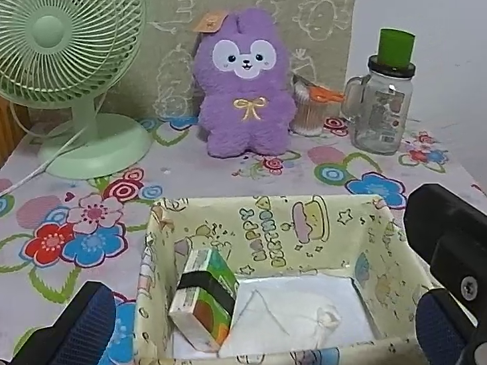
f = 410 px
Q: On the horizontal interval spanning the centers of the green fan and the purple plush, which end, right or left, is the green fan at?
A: left
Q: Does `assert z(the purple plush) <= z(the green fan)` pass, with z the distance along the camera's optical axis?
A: no
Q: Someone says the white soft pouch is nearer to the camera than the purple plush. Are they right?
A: yes
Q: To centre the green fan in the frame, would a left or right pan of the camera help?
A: left
